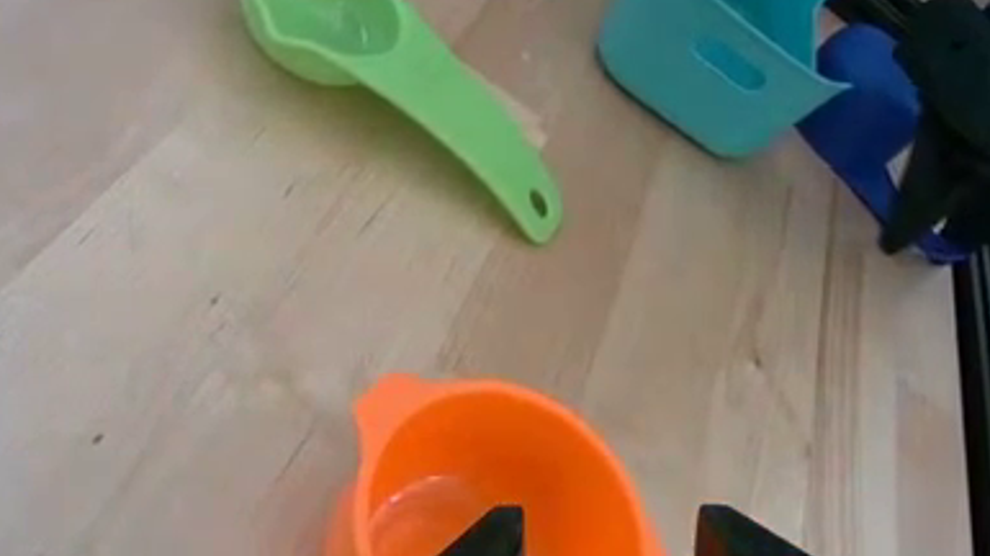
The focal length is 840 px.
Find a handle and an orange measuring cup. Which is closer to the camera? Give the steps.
Handle: at (415, 75), depth ≈ 26.4 cm
Orange measuring cup: at (474, 446), depth ≈ 20.4 cm
Depths: 20.4 < 26.4
Closer to the camera: orange measuring cup
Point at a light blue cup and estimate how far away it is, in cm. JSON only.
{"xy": [690, 45], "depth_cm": 33.1}
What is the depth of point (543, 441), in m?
0.203
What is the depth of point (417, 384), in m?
0.182
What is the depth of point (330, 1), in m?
0.268
